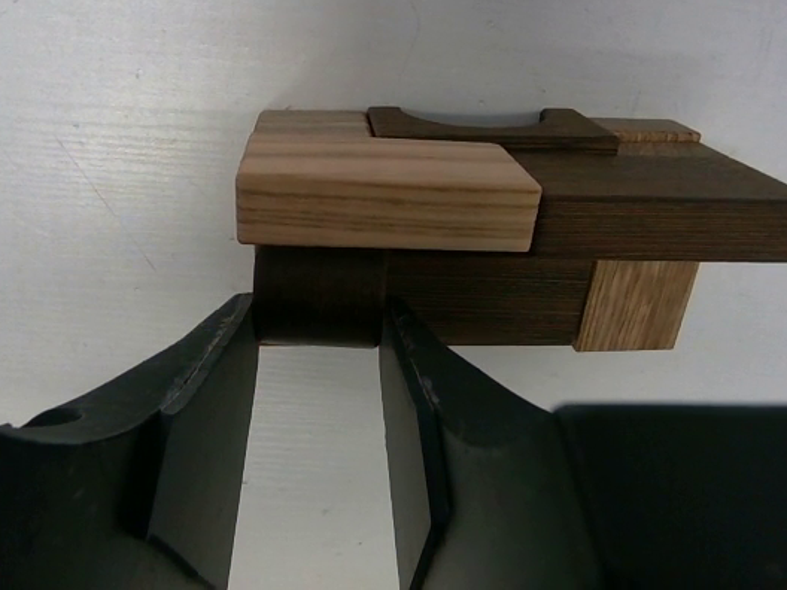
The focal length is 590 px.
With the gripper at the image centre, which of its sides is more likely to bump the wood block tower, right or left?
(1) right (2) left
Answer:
1
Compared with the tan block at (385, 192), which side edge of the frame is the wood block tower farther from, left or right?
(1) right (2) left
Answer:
2
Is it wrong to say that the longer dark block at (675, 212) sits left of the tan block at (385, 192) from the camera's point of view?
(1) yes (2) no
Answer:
1
